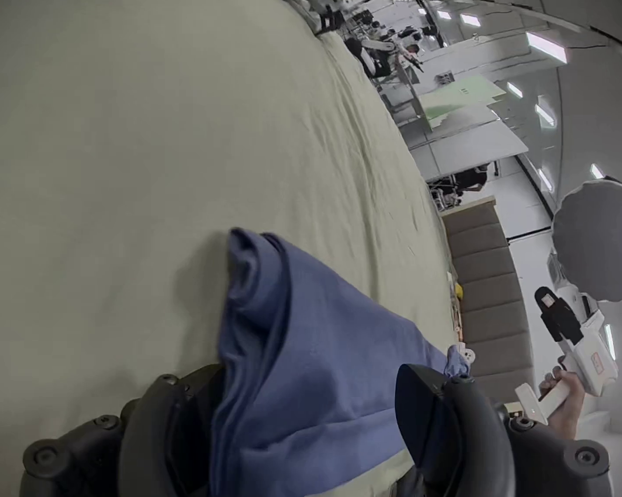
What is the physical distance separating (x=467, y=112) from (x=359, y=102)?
13.012ft

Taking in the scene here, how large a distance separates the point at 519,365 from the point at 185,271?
4.269 feet

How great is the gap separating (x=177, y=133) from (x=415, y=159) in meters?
3.63

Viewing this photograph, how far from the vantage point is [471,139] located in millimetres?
2680

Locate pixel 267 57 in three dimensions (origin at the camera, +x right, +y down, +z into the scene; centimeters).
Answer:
(-4.3, -18.5, 19.2)

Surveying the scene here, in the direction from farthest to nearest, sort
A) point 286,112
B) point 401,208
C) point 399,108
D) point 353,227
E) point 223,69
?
1. point 399,108
2. point 401,208
3. point 353,227
4. point 286,112
5. point 223,69

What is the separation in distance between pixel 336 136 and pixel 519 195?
853.0 cm

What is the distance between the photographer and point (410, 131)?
3660mm

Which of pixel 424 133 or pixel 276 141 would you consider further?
pixel 424 133

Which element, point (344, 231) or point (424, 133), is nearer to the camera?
point (344, 231)

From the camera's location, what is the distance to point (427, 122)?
3275mm

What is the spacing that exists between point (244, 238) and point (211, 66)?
12.3 centimetres

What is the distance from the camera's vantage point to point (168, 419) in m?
0.06

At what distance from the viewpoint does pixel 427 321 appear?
0.43 metres

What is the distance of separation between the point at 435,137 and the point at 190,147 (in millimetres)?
3960

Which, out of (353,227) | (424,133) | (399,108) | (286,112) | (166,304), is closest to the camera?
(166,304)

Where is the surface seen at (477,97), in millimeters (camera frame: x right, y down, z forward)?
(2519, -2371, 2779)

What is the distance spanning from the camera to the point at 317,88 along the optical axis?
27.6 cm

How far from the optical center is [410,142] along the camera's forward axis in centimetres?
348.3

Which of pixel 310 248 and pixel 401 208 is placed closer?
pixel 310 248

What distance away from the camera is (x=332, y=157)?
0.24m

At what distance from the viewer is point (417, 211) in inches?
24.69

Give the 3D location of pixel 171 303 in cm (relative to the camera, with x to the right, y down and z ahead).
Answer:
(-5.4, 2.0, 8.4)
